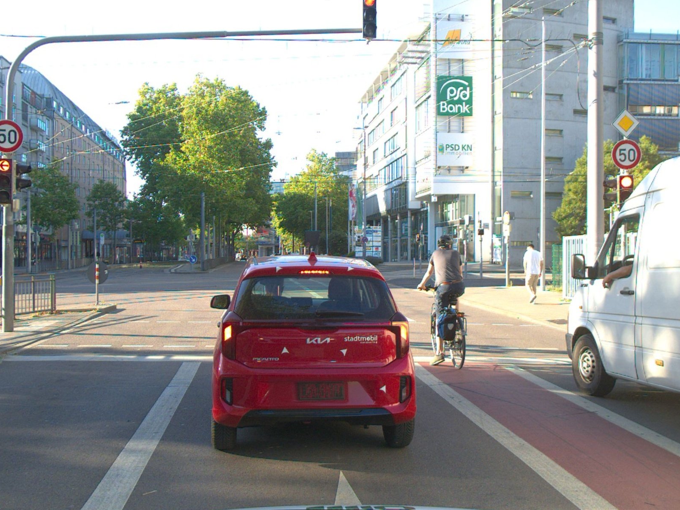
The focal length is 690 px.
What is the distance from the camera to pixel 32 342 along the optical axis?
11.4m

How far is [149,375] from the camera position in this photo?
28.0 feet

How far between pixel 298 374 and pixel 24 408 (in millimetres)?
3300

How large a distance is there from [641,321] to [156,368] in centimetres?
599

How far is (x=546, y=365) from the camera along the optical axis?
9.90 meters

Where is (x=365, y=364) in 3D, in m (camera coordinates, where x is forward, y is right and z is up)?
(5.11, 0.19, -0.78)

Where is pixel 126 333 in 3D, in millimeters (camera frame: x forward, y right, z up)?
(12925, -4042, -1421)

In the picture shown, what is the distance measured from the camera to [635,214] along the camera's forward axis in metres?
7.36

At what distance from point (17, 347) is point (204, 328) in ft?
13.0

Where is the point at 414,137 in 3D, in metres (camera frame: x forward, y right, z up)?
(75.78, 8.17, 12.30)

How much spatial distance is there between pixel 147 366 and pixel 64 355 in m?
1.70

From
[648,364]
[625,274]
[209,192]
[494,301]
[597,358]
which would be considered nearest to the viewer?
[648,364]

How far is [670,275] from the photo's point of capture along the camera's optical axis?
6.46 metres

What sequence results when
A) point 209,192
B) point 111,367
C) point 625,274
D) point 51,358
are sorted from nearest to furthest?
point 625,274, point 111,367, point 51,358, point 209,192

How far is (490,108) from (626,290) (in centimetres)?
5982

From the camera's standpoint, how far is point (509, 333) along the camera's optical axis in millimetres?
13865

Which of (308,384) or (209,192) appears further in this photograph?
(209,192)

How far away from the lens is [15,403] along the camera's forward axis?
6937 millimetres

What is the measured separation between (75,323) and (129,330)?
6.92 ft

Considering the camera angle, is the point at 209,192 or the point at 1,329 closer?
the point at 1,329

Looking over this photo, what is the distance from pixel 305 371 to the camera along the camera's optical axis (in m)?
5.07

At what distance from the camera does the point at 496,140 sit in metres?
64.8

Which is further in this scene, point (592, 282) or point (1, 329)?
point (1, 329)
